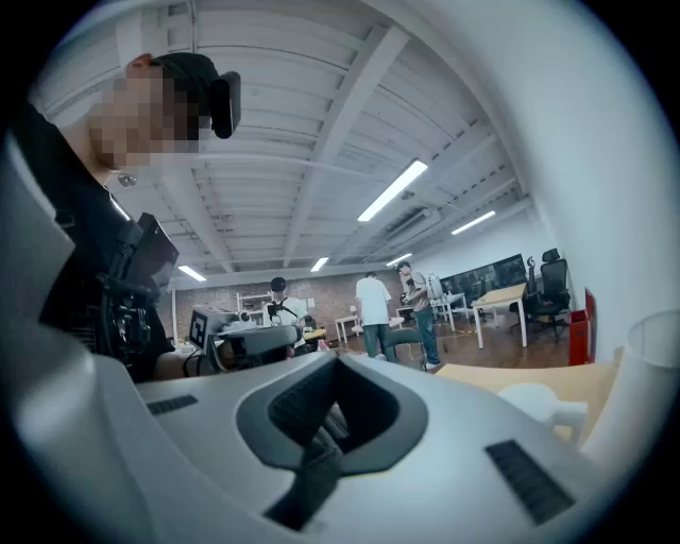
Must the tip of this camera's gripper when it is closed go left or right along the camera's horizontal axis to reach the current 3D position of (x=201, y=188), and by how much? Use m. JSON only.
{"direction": "left", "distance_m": 1.741}

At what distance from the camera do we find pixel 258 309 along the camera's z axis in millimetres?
3704

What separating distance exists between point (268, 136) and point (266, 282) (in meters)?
3.462

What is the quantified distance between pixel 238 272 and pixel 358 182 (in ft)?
11.490

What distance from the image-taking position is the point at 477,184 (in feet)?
8.433

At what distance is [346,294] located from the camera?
479.8 cm

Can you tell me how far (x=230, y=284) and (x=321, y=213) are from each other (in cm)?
289.7

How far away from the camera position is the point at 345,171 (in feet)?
5.248

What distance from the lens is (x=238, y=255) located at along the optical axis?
349.8 centimetres

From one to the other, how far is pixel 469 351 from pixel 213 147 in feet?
14.083

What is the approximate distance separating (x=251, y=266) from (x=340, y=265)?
2.498 meters

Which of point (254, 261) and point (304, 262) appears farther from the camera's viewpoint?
point (304, 262)

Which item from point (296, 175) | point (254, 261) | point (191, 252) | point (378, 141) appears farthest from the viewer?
point (254, 261)

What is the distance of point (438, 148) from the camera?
5.753ft

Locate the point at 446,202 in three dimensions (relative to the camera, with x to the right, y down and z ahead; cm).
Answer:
(252.0, -154.8, 314.8)

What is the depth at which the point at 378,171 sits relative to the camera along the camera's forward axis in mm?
2142

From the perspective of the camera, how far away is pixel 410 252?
4.704 meters

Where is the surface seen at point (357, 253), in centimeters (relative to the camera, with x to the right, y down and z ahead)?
(56.0, -45.5, 463.2)

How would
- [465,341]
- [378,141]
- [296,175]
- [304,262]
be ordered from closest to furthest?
[378,141], [296,175], [465,341], [304,262]

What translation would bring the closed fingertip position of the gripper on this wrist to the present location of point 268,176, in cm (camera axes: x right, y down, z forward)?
(-89.0, -123.3, 168.4)

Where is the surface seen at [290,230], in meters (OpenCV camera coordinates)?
(-0.878, -0.716, 2.831)

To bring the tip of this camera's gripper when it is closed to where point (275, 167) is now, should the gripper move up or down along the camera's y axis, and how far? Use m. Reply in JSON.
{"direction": "up", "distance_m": 1.289}

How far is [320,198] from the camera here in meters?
2.448

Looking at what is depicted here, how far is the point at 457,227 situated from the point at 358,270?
3063 millimetres

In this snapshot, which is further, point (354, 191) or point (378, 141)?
point (354, 191)

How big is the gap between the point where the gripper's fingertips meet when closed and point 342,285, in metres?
4.739

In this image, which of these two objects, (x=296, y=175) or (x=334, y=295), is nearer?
(x=296, y=175)
